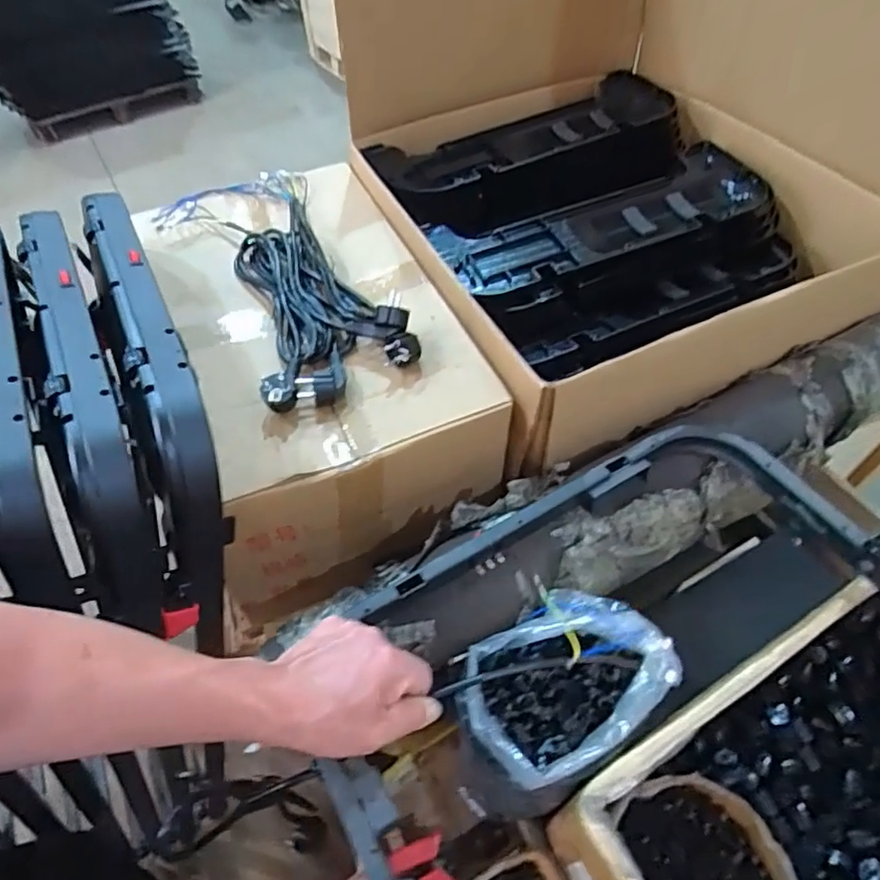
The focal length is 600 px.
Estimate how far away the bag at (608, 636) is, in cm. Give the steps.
Edge pixels: (482, 760), (664, 635)
True size ≈ 19.5 cm
Apparent size = √((664 − 482)² + (760 − 635)²) = 221 px
Depth = focal length × true size ÷ apparent size = 600 × 19.5 ÷ 221 = 52.9 cm
